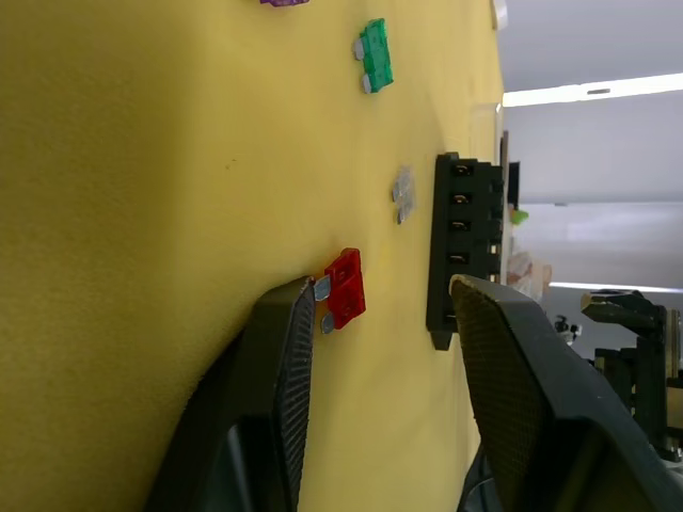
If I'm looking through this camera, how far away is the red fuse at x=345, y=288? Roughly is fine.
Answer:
11 cm
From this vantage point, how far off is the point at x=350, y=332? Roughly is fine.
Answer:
12 cm
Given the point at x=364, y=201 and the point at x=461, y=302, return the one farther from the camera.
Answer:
The point at x=364, y=201
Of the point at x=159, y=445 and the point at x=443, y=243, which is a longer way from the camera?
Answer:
The point at x=443, y=243
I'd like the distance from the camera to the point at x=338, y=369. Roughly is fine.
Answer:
11 cm
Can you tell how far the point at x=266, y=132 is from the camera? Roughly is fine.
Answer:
8 cm
